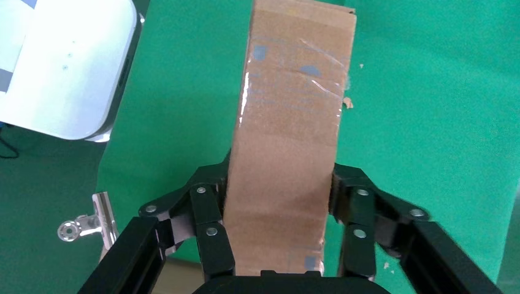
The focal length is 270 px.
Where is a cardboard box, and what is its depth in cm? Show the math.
Location: (302, 30)
Opposite edges: (235, 132), (336, 145)
Span in the image = √((336 - 235)² + (145 - 132)²) = 102 px
True span ≈ 4.9 cm
Distance from the camera = focal length · true span / span in the image = 270 · 4.9 / 102 = 13.0 cm
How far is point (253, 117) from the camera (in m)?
0.126
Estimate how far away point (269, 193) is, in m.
0.128
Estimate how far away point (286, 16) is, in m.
0.126
